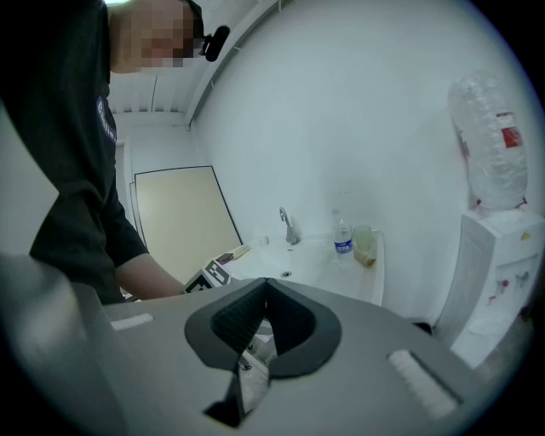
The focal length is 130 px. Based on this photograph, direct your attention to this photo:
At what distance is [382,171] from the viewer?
0.46 metres

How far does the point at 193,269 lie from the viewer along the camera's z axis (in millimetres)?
1105

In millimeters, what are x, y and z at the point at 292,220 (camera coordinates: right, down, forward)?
(149, 34, 887)

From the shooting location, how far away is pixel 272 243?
102.5 cm

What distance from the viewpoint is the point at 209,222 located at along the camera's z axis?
132.0 cm

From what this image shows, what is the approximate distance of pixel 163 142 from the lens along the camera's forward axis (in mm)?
1364

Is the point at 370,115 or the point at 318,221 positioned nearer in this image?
the point at 370,115

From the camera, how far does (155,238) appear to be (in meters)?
0.95

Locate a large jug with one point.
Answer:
(489, 144)

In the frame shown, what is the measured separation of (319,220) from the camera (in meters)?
0.75

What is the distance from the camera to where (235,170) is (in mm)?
1183

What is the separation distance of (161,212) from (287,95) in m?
1.44

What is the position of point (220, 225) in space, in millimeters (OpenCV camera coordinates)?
(-572, 112, 1381)

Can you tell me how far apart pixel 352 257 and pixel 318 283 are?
0.15 m

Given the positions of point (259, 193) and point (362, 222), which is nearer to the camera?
point (362, 222)

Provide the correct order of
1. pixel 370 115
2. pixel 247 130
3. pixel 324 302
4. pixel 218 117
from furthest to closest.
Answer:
pixel 218 117 → pixel 247 130 → pixel 370 115 → pixel 324 302

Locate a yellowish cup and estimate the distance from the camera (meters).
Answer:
[365, 246], 0.479 meters

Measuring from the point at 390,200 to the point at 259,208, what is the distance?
0.90 meters

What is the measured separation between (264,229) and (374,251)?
84.5cm
